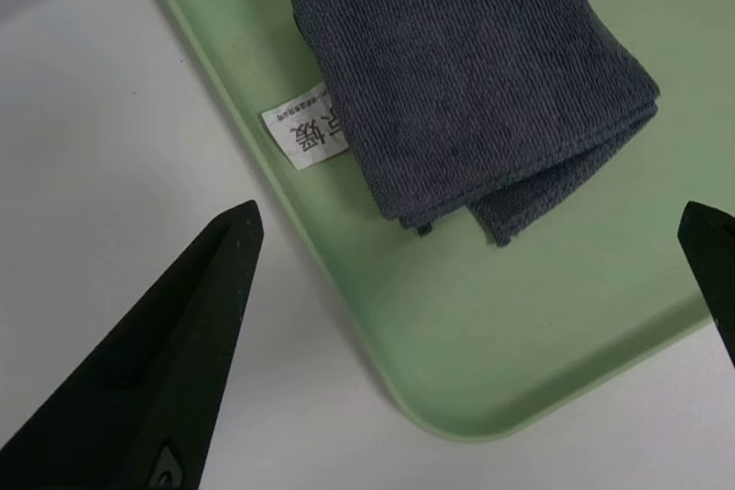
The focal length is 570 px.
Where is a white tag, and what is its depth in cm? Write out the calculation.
Pixel: (307, 129)
Edge pixels: (292, 99), (322, 161)
Apparent size = sqrt((322 - 292)**2 + (161 - 99)**2) = 69 px
True size ~ 2.5 cm
Distance from the camera = focal length * true size / apparent size = 570 * 2.5 / 69 = 20.7 cm
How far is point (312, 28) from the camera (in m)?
0.174
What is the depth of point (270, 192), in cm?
21.8
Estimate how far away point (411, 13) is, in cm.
17.7
